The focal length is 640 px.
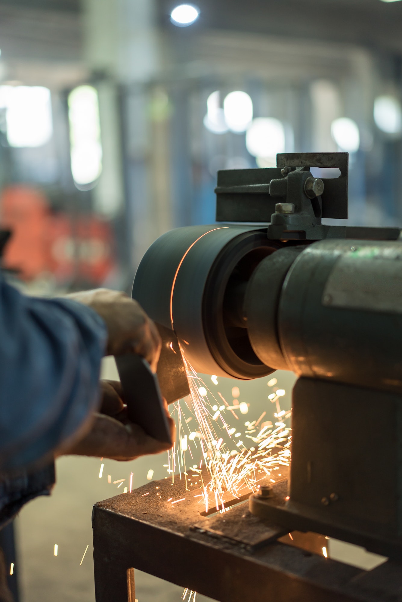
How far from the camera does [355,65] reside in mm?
7492

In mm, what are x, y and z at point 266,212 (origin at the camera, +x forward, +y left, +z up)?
(1059, -108, 147)

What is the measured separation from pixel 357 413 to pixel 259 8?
6.45 meters

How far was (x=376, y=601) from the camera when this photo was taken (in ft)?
2.29

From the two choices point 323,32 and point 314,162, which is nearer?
point 314,162

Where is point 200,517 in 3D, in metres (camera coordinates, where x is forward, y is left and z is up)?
(0.92, 0.00, -0.31)

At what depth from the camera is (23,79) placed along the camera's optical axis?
6.84m

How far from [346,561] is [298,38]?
602 cm

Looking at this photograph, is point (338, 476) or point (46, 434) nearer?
point (46, 434)

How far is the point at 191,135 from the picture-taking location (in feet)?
19.3

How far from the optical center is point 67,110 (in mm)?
6148

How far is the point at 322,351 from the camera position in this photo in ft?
2.66

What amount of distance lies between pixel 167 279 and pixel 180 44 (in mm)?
5463

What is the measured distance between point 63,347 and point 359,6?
6967mm

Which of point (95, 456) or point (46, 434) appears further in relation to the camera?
point (95, 456)

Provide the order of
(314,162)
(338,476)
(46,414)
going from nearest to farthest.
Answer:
(46,414) → (338,476) → (314,162)

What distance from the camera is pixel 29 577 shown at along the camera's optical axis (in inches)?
84.0

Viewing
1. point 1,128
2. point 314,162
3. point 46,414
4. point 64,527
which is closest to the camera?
point 46,414

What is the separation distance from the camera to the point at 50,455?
2.19 feet

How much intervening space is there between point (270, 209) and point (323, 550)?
59 cm

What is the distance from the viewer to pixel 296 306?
83cm

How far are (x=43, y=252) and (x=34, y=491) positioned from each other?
19.5 feet

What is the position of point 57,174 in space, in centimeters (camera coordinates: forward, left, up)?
(770, 172, 152)
